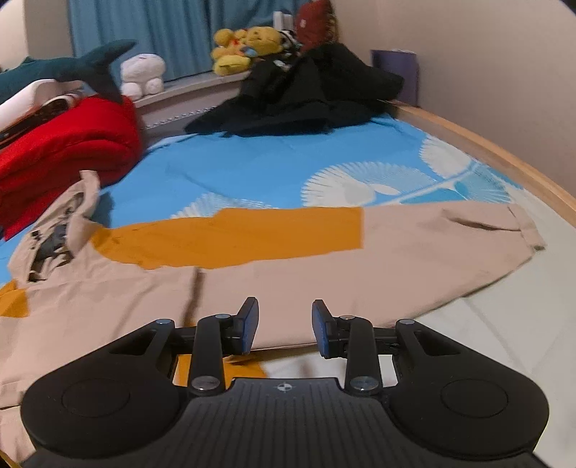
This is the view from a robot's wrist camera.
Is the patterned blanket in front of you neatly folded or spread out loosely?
It is spread out loosely and rumpled across the bed.
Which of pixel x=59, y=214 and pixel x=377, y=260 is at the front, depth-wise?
pixel x=377, y=260
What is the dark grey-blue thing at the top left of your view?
It looks like a plush toy shaped like a dolphin or whale.
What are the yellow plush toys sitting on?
The ledge behind the bed
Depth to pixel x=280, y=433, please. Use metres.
0.041 m
